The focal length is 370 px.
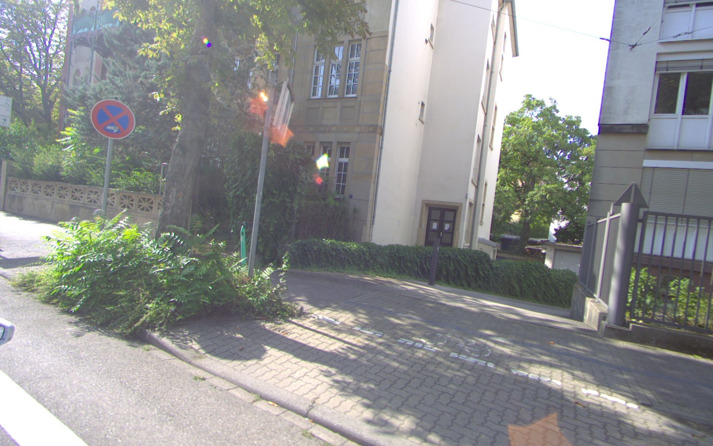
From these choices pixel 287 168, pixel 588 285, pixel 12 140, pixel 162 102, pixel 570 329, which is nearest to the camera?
pixel 162 102

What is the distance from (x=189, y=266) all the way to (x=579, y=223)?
30.8 meters

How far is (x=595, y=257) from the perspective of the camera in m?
9.10

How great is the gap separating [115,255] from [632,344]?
7.66m

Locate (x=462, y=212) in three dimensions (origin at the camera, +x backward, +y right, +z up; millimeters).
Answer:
(-18668, 5328, 1016)

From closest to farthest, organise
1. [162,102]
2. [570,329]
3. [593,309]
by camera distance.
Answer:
[162,102] → [570,329] → [593,309]

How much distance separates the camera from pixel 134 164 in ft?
46.5

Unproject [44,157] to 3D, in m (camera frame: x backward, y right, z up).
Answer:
(-13.91, -11.91, 2.77)

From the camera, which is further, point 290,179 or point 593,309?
point 290,179

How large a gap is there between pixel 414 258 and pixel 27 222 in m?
13.1

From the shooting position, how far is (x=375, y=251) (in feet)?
36.3

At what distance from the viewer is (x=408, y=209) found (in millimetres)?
18854

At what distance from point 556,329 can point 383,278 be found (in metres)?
4.62

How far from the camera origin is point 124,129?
19.5 ft

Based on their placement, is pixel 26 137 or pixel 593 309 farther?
pixel 26 137

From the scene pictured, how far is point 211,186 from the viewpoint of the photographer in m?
14.0

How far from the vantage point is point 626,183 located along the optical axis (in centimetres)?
1083

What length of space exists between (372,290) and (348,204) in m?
7.59

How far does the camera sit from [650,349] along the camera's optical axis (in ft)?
18.3

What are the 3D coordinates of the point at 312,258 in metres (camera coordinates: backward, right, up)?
(-9.77, -1.22, -0.64)

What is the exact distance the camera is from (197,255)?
5141mm

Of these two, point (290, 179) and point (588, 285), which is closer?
point (290, 179)

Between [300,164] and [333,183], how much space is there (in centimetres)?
622
